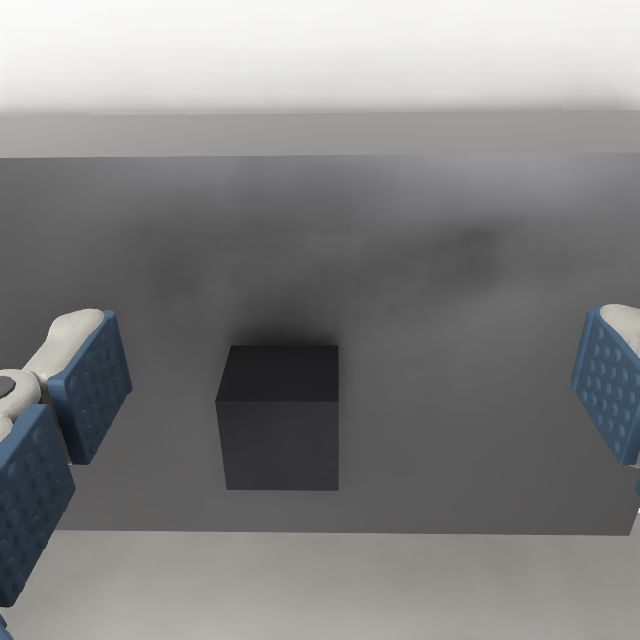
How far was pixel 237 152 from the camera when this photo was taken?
17.4 cm

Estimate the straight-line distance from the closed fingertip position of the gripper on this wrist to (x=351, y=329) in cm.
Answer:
6.0

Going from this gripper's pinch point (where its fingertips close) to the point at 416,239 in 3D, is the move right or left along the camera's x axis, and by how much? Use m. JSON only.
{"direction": "right", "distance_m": 0.023}

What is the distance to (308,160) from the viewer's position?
171 mm

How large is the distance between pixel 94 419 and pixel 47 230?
85 millimetres

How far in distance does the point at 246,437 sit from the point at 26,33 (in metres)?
0.176

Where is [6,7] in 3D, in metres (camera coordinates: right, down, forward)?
(-0.117, -0.116, 0.220)

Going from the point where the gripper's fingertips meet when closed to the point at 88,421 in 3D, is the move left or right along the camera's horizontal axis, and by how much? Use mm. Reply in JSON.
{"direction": "left", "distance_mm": 55}

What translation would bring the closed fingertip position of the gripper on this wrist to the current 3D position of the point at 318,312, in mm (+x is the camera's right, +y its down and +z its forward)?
(-7, -9, 56)

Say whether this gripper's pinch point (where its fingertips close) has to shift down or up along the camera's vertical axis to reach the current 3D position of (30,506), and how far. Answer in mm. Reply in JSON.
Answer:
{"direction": "down", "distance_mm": 25}

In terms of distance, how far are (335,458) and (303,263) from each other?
62mm

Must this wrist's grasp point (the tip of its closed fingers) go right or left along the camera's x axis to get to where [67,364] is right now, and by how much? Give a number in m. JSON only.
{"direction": "left", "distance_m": 0.057}

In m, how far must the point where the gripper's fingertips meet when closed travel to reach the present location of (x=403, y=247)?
0.056

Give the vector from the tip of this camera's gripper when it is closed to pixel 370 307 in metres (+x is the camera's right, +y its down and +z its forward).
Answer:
(0.010, -0.010, 0.055)

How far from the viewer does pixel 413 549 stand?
0.918m

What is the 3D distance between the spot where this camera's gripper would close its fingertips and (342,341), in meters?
0.062

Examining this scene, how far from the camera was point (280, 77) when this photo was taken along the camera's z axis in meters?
0.230

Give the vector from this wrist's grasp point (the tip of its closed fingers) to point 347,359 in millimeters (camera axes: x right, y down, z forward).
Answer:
(3, 8, 66)

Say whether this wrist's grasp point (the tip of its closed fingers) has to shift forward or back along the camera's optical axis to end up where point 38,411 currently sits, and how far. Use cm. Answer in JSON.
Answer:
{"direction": "back", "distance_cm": 3.6}

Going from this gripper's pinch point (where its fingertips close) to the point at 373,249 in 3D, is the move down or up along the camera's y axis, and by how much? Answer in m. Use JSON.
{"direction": "up", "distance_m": 0.028}
